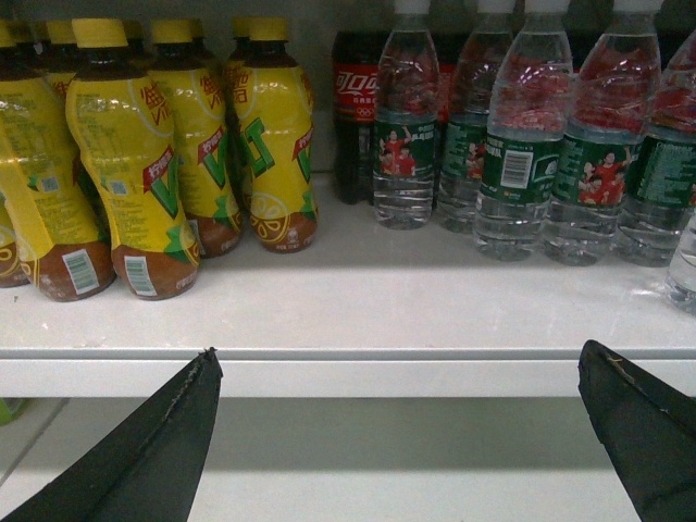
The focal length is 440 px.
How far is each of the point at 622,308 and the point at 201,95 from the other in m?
0.38

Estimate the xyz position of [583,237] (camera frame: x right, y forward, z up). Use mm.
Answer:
(206, 394, 32)

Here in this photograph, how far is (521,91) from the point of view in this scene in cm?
34.6

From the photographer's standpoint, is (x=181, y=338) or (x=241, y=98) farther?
(x=241, y=98)

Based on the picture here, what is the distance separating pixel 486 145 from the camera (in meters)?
0.39

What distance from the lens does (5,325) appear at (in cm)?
33.2

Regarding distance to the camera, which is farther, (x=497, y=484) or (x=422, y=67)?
(x=497, y=484)

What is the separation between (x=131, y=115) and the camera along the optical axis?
0.940 feet

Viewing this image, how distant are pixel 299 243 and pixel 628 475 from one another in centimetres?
36.4

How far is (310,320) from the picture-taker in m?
0.34

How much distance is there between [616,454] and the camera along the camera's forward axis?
0.09m

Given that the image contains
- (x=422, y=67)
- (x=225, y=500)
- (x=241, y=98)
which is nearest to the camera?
(x=241, y=98)

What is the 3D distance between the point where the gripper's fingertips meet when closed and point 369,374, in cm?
21.5

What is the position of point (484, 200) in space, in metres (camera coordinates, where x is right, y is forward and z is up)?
(0.118, 0.403, 0.067)

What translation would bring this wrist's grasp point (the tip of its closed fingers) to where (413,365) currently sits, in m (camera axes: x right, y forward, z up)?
(0.031, 0.208, -0.044)

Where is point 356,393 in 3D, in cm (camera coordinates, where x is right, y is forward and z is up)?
(-0.1, 31.3, -8.7)

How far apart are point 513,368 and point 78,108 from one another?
0.34m

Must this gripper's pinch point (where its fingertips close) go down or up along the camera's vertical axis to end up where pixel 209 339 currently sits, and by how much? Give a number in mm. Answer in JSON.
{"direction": "down", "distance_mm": 28}

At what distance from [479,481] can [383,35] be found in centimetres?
50.2

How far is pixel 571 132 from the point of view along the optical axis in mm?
362

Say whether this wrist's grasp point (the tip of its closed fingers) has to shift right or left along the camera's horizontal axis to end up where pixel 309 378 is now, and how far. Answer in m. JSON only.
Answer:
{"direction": "left", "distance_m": 0.043}

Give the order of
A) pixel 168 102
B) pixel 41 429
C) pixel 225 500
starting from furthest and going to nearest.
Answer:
pixel 41 429 → pixel 225 500 → pixel 168 102

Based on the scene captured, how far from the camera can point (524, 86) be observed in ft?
1.13

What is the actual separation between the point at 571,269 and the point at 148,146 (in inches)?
14.65

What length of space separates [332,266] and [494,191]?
0.16 m

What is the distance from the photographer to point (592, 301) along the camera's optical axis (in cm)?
36.1
